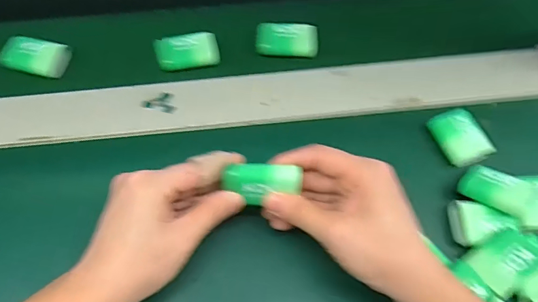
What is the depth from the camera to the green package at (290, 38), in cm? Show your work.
Opposite edges: (255, 38), (318, 41)
Actual size parallel to the image plane ≈ 6.0 cm
Size in the image = √((318 - 255)² + (41 - 38)²) = 63 px
Focal length ≈ 410 px
Distance = focal length × actual size / size in the image = 410 × 6.0 / 63 = 39.0 cm
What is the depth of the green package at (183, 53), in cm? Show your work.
Opposite edges: (156, 56), (218, 46)
Actual size parallel to the image plane ≈ 5.9 cm
Size in the image = √((218 - 156)² + (56 - 46)²) = 63 px
Distance = focal length × actual size / size in the image = 410 × 5.9 / 63 = 38.4 cm
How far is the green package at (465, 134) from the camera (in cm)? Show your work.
Opposite edges: (444, 112), (476, 162)
Actual size parallel to the image plane ≈ 5.2 cm
Size in the image = √((476 - 444)² + (162 - 112)²) = 59 px
Distance = focal length × actual size / size in the image = 410 × 5.2 / 59 = 36.1 cm
